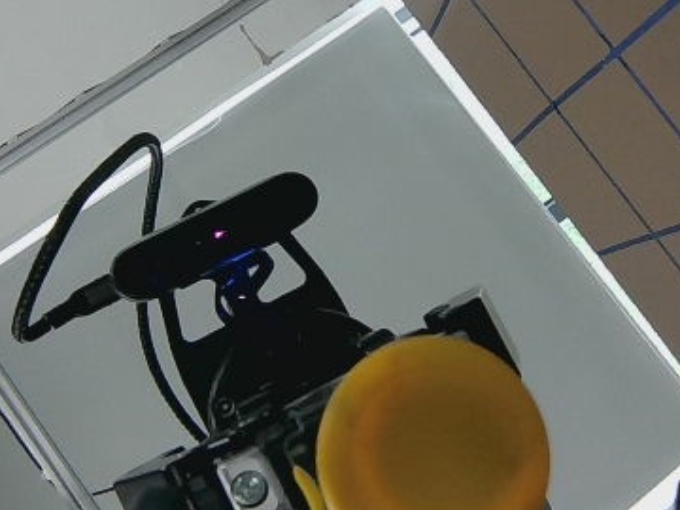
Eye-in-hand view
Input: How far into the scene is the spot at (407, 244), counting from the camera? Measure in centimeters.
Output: 264.8
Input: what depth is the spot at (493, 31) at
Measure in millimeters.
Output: 1301
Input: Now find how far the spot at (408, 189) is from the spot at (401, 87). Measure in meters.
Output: 0.321
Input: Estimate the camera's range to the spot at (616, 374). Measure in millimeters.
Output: 2667
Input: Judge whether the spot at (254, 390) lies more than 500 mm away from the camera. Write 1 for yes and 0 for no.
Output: 0
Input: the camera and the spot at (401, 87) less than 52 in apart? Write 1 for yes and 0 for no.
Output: 0
